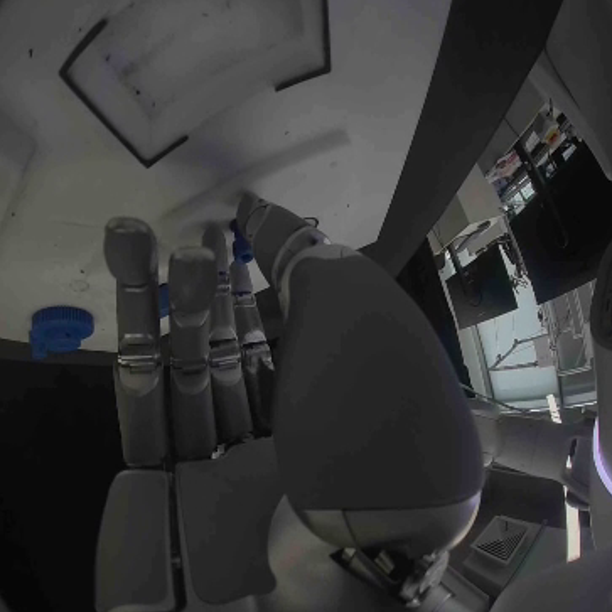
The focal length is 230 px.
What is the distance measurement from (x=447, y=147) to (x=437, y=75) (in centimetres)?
7.4

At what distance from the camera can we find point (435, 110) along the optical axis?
0.10m

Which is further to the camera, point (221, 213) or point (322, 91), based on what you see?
point (221, 213)

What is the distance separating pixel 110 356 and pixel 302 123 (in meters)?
0.38

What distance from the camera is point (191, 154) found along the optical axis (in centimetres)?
8.4

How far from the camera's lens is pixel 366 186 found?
15.4 cm

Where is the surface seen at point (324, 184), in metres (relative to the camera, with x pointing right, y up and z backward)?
(0.012, 0.059, -0.129)

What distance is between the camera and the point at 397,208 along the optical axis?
0.21 metres

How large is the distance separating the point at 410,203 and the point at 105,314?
1.015 feet

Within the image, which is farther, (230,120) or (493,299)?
(493,299)

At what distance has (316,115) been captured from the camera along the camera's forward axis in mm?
88

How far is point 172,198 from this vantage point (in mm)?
99

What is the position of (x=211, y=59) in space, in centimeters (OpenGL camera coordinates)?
(-2.4, 5.3, -4.3)

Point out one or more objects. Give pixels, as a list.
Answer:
- board (147, 51)

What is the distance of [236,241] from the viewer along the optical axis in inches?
4.88

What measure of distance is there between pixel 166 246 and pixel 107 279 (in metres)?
0.05

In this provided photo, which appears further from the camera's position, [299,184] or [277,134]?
[299,184]

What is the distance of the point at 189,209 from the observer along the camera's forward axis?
0.11 metres
